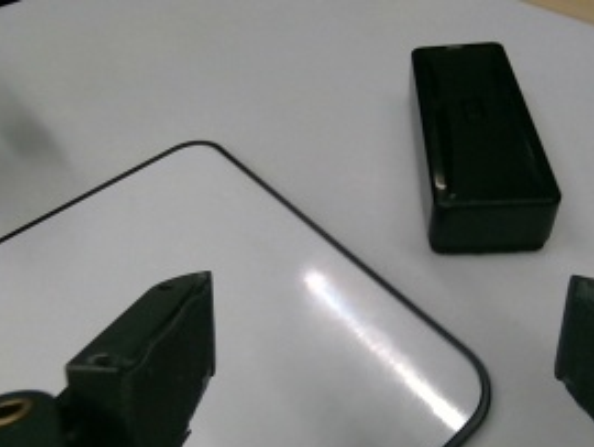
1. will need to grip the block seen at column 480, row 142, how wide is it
about 4.7 centimetres
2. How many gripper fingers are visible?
Two
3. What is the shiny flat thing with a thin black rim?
A whiteboard or tray-like panel
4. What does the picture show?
A glossy black rectangular box and a shiny black-rimmed panel lie on a pale surface, with dark gripper fingers at the edges.
